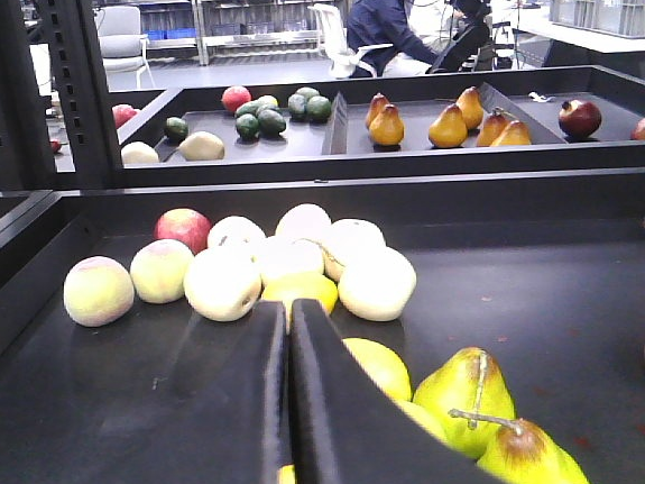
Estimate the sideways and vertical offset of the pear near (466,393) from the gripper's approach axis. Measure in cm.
Shift 13.3cm right and 20.1cm down.
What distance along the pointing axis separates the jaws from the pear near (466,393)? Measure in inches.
8.8in from the fingertips.
